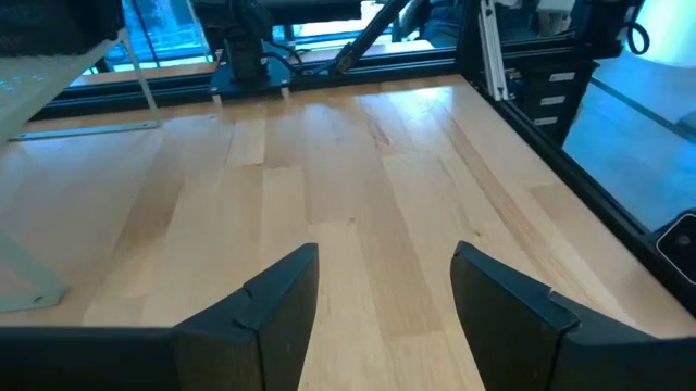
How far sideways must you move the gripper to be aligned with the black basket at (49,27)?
302 mm to the left
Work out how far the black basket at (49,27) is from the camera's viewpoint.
approx. 336 mm
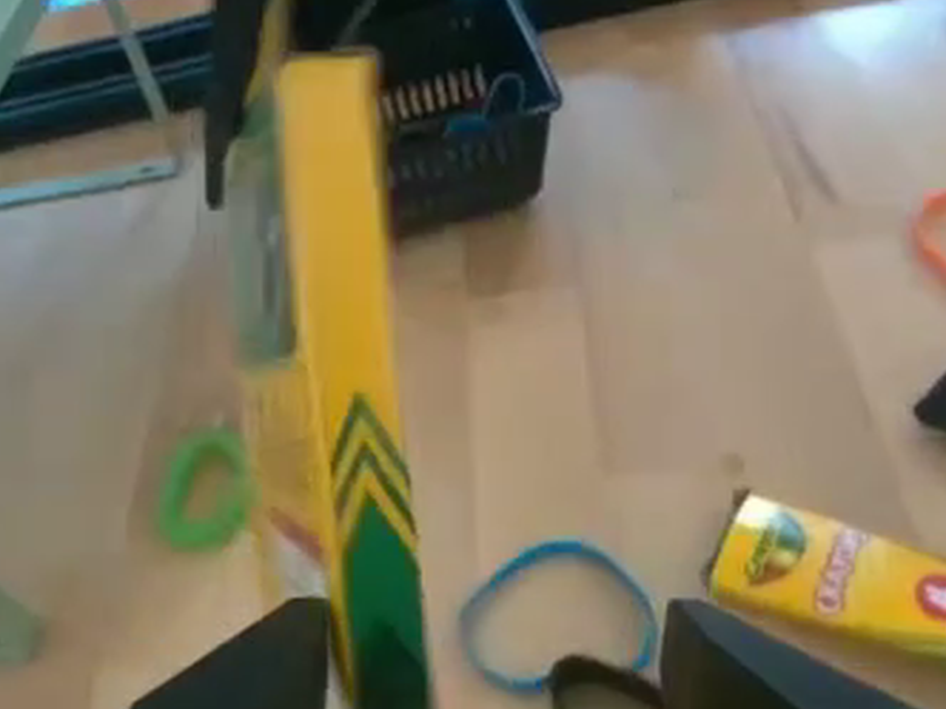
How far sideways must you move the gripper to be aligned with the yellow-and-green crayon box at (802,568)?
107 mm to the right
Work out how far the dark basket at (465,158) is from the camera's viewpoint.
approx. 390 mm
